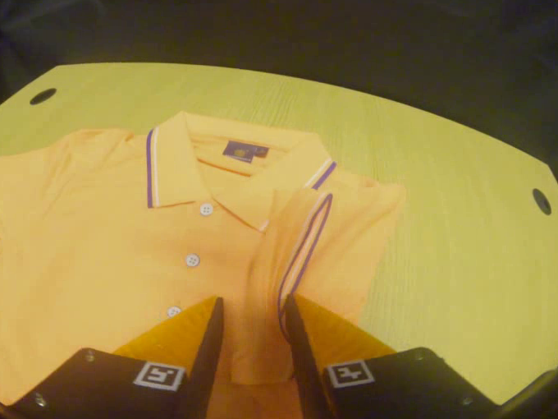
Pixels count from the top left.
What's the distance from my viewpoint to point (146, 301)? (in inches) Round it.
It's 6 in away.

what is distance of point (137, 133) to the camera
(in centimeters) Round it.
Looks like 25 cm.

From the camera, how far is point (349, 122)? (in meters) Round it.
The depth is 0.30 m.

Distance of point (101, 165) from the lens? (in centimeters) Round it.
Approximately 20 cm.

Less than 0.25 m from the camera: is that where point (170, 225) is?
Yep.

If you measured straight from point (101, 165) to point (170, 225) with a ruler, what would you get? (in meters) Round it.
The distance is about 0.11 m.

